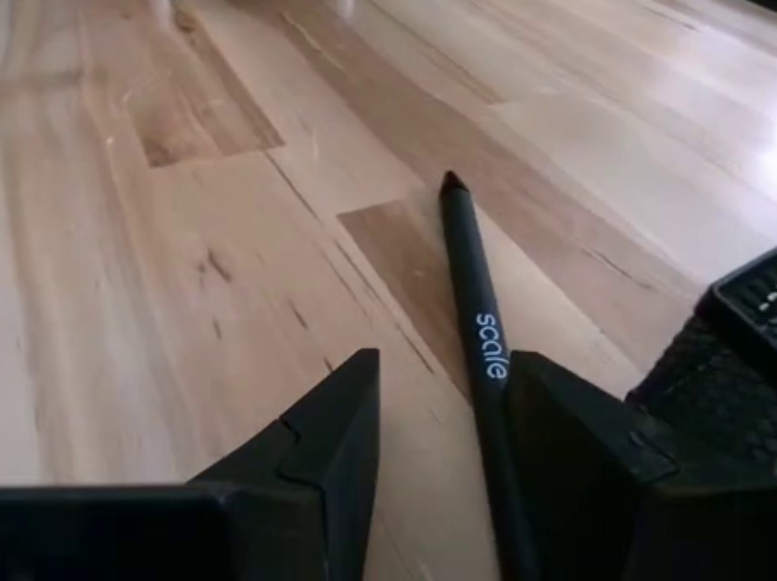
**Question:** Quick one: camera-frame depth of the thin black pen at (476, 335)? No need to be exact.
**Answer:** about 13 cm

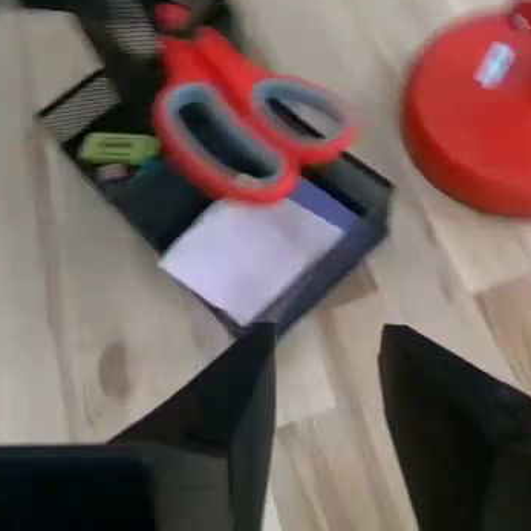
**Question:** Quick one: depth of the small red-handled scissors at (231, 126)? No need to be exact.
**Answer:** about 23 cm

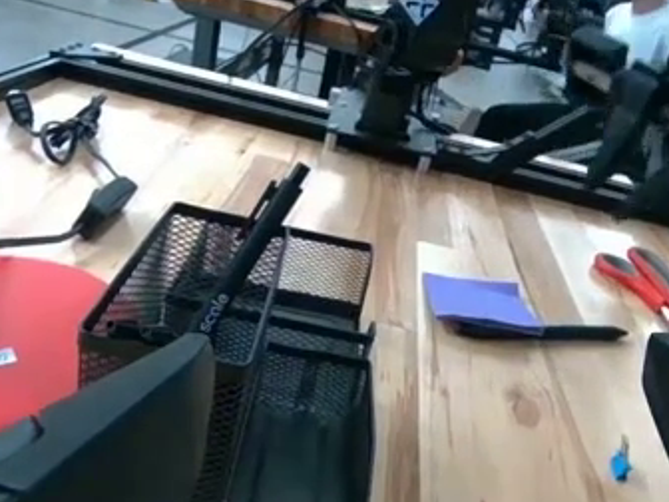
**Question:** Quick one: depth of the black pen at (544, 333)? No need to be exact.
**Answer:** about 46 cm

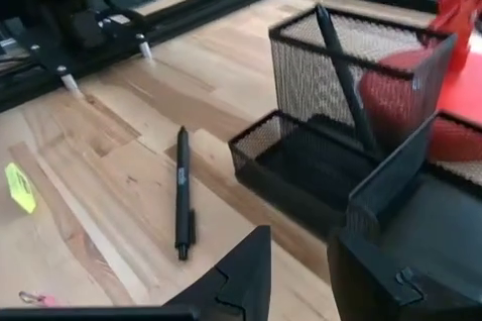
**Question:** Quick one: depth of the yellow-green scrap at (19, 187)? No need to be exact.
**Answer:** about 26 cm

